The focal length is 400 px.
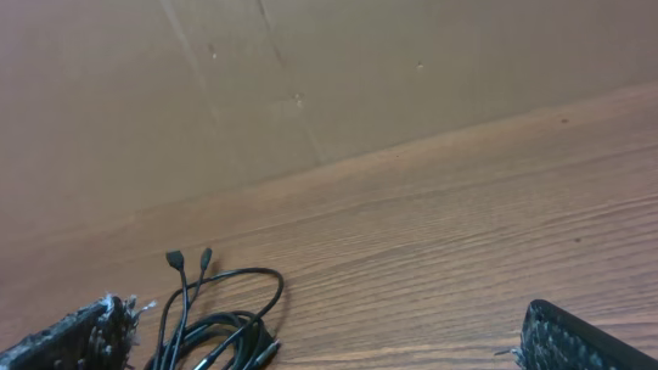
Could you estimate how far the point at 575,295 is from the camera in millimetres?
289

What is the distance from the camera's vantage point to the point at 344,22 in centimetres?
55.1

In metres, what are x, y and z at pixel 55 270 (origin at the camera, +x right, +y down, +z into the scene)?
(-0.459, 0.144, 0.664)

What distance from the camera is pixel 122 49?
2.025 ft

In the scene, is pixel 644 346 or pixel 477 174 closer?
pixel 644 346

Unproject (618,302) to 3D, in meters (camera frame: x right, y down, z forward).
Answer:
(0.201, 0.081, 0.272)

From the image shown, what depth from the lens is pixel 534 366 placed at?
0.299 ft

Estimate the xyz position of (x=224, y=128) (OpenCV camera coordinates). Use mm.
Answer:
(-174, -95, 658)

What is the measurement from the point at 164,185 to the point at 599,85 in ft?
2.37

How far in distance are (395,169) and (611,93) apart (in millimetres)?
314

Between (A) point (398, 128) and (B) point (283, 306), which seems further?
(A) point (398, 128)

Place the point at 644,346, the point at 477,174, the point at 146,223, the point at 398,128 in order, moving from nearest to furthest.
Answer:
the point at 644,346 → the point at 477,174 → the point at 398,128 → the point at 146,223

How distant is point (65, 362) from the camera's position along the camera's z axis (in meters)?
0.07

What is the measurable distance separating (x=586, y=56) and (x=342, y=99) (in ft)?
1.13

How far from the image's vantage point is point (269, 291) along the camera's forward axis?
41.8 cm

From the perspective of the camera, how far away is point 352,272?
399 mm

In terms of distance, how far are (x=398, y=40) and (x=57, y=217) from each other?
752 millimetres

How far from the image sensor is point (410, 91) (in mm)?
585

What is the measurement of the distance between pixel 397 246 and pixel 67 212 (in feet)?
2.34

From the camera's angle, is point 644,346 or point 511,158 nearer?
point 644,346

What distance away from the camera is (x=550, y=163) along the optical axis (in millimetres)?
442

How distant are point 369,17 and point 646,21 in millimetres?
359

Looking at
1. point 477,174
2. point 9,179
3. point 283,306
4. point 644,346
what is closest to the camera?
point 644,346
